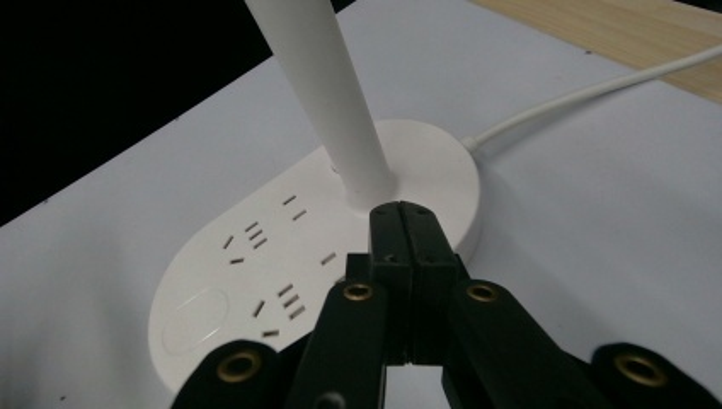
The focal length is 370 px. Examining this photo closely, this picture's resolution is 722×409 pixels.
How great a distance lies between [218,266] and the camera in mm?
190

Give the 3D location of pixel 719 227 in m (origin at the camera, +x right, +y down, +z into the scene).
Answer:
(0.158, 0.010, 0.162)

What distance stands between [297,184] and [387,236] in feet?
0.420

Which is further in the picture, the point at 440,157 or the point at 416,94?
the point at 416,94

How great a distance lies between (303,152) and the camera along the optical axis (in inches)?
10.38

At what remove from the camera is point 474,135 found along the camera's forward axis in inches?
9.11

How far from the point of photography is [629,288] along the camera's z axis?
159 mm

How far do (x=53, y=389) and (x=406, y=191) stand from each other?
235 mm

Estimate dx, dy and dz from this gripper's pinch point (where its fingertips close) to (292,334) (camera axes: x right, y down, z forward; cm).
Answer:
(-3.8, 5.0, 4.7)

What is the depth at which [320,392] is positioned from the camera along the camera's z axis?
48 millimetres

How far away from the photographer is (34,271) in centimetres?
27.7

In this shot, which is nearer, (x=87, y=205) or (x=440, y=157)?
(x=440, y=157)

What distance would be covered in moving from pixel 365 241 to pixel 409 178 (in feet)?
0.132

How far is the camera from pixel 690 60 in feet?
0.694

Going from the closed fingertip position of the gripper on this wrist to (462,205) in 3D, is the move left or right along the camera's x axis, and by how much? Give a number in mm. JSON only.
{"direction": "right", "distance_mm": 38}

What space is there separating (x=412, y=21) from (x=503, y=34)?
80 millimetres

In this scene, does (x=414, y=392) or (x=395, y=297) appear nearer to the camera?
(x=395, y=297)

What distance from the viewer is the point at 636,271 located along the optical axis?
0.162 m

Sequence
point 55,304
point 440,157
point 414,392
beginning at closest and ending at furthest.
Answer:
1. point 414,392
2. point 440,157
3. point 55,304

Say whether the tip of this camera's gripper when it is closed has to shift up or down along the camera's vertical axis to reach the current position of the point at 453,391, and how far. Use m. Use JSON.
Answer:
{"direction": "down", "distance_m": 0.028}

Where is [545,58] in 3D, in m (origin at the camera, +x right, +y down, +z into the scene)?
(0.125, -0.098, 0.248)

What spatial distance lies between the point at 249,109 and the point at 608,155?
0.259 metres

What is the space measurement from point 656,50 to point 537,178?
12.1cm

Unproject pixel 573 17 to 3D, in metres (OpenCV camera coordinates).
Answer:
(0.152, -0.133, 0.263)

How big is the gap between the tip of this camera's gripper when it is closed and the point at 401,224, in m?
0.020

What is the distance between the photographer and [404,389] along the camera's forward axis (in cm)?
16.3

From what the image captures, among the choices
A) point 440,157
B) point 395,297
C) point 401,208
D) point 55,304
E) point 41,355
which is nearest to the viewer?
point 395,297
